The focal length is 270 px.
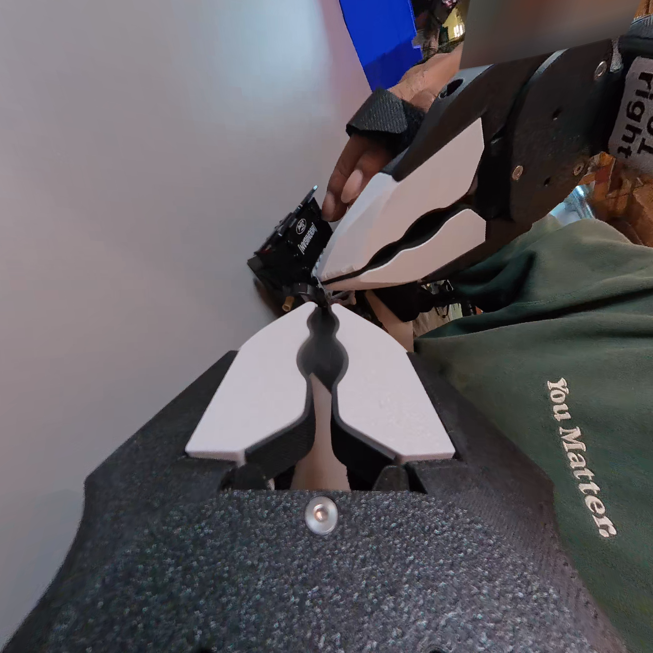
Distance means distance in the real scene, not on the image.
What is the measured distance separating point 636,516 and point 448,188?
0.288 m

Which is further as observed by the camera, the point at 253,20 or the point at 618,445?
the point at 618,445

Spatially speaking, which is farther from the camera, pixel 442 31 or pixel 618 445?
pixel 442 31

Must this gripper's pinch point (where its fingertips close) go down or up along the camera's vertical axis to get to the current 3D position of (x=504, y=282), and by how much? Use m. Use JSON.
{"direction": "up", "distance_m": 0.052}

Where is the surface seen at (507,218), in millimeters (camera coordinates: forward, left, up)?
(146, -97, 58)

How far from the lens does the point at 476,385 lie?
12.44 inches

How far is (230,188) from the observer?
5.88 inches

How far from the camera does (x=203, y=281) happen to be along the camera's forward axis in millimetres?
124

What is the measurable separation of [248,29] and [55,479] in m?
0.280

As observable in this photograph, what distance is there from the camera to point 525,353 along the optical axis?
30.5cm

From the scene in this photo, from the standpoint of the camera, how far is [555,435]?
25.5 cm

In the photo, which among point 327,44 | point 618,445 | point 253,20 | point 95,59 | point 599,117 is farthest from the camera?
point 327,44

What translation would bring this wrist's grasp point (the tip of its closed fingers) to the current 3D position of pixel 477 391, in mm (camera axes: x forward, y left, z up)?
(169, -173, -83)

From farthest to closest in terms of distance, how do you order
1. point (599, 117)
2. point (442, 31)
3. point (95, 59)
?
point (442, 31) → point (599, 117) → point (95, 59)

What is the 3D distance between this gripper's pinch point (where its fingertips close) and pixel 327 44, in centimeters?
39.0

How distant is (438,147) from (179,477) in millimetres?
141

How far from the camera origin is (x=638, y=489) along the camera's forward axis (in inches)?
8.41

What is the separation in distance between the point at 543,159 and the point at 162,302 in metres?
0.181

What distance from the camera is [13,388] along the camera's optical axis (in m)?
0.070

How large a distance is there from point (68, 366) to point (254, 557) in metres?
0.078

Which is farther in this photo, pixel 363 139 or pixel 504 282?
pixel 504 282

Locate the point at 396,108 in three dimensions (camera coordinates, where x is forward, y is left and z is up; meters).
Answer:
(0.122, -0.031, 0.097)

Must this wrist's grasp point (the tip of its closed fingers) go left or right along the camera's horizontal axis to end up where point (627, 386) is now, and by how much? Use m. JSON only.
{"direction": "right", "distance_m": 0.268}

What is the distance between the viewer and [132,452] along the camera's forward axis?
62mm

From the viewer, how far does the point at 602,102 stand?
12.1 cm

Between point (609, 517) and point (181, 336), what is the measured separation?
0.333 meters

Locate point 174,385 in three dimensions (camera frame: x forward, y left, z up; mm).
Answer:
(105, 58, -22)
